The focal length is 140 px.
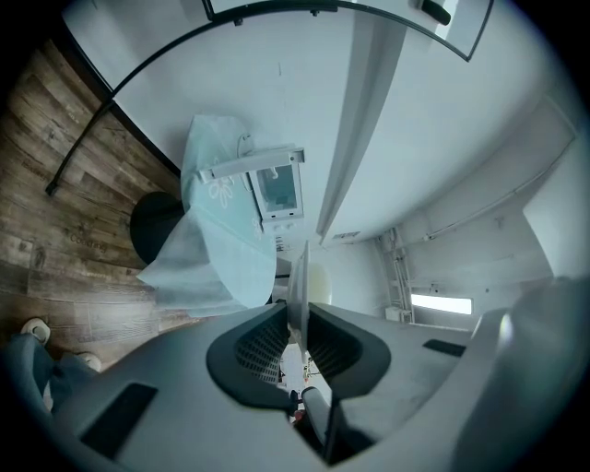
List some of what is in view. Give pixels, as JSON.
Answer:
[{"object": "dish", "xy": [300, 276]}]

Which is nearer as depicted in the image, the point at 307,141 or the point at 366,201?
the point at 307,141

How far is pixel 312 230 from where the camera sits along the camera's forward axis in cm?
283.9

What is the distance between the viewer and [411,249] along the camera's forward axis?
2517 mm

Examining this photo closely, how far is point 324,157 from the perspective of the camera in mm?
1027

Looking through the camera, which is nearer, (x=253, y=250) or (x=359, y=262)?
(x=253, y=250)

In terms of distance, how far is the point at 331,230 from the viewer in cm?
249.0

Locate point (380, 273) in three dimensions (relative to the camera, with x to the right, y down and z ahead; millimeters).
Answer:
(2457, 1063, 3544)

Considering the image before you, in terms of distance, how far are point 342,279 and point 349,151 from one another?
127.56 inches

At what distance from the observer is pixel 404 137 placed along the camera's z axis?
0.654 meters

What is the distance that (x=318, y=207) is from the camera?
191.4 centimetres

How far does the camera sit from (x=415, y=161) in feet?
2.843

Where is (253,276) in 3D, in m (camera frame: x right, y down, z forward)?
(-0.185, 0.179, 0.599)

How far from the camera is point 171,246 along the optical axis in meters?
0.295

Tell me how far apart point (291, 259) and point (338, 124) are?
10.488 ft

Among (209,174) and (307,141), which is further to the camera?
(307,141)

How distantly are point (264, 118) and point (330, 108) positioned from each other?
0.393 m

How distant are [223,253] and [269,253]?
0.578 m
